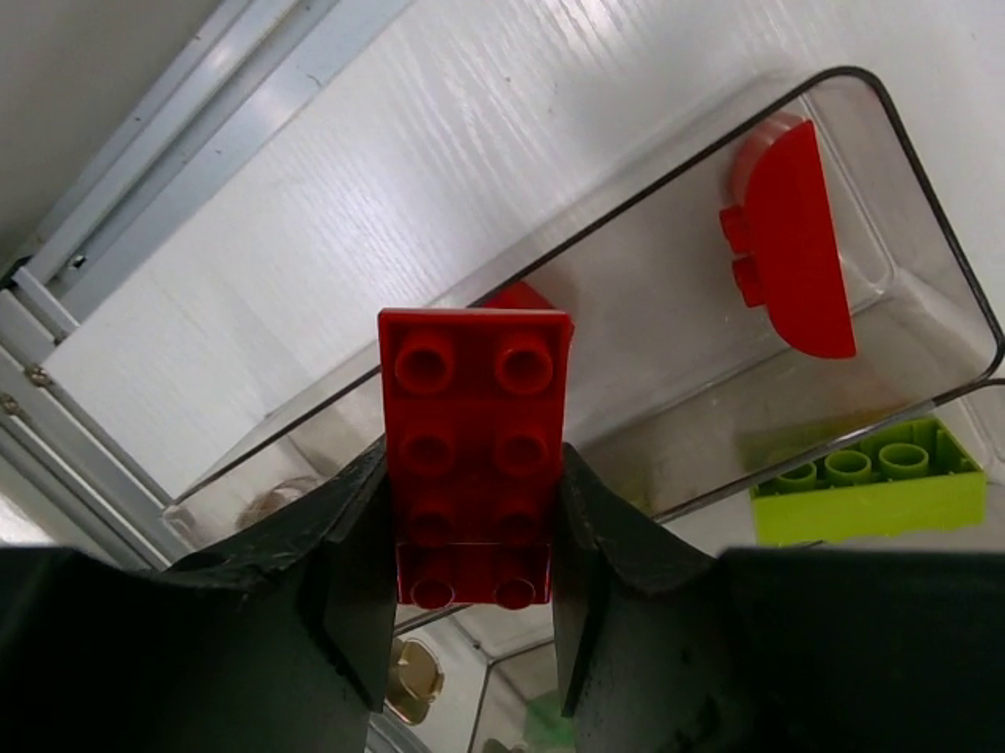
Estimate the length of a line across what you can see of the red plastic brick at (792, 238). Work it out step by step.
Actual size ≈ 2.6 cm
Opposite edges: (734, 250), (832, 231)
Apparent size = √((832 - 734)² + (250 - 231)²) = 100 px
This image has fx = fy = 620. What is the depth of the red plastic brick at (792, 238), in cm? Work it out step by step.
Distance = focal length × actual size / apparent size = 620 × 2.6 / 100 = 16.1 cm
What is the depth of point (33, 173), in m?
0.230
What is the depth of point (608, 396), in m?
0.221
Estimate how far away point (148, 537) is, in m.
0.319
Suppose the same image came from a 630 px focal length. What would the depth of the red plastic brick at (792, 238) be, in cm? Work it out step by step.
Distance = focal length × actual size / apparent size = 630 × 2.6 / 100 = 16.4 cm
